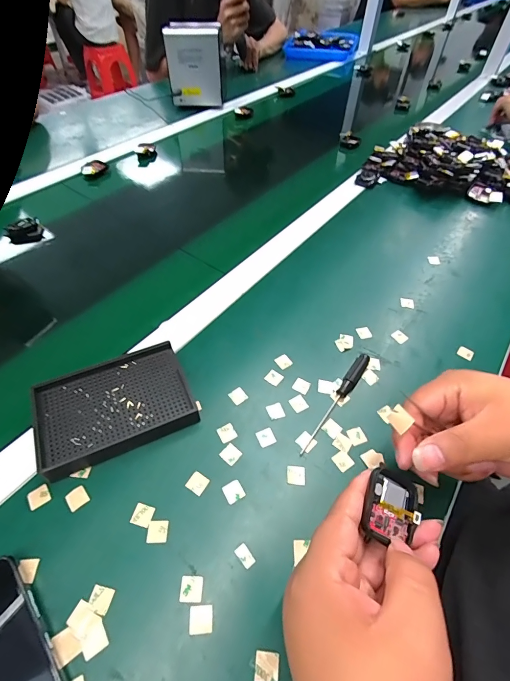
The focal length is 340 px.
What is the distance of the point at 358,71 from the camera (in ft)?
3.652

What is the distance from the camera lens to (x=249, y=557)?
26.0 centimetres

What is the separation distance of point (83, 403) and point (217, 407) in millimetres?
126

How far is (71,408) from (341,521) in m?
0.256

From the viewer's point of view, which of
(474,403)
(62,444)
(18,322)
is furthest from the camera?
(18,322)

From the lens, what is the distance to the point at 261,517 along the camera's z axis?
27.8 centimetres

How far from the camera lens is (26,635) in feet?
0.723

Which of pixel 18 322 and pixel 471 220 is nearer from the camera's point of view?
pixel 471 220

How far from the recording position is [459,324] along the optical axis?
16.43 inches

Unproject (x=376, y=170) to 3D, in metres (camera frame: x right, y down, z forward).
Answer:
(0.230, -0.322, 0.637)

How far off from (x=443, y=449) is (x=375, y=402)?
130 mm

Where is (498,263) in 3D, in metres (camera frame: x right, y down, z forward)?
(0.358, -0.113, 0.494)

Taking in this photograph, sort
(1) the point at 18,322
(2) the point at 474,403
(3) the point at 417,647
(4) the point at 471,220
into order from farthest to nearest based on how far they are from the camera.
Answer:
(1) the point at 18,322
(4) the point at 471,220
(2) the point at 474,403
(3) the point at 417,647

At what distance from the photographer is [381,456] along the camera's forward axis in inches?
12.16

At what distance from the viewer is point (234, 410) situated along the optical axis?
33.5cm

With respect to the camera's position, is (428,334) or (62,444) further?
(428,334)

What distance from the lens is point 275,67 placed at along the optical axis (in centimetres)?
122.3

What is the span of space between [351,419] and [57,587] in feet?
0.903

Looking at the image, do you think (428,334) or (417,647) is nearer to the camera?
(417,647)

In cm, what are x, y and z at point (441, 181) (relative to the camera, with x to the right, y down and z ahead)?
(32.6, -27.9, 58.9)

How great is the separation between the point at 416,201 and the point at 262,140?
0.833 meters

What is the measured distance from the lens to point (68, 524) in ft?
0.884

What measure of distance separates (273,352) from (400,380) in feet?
0.461
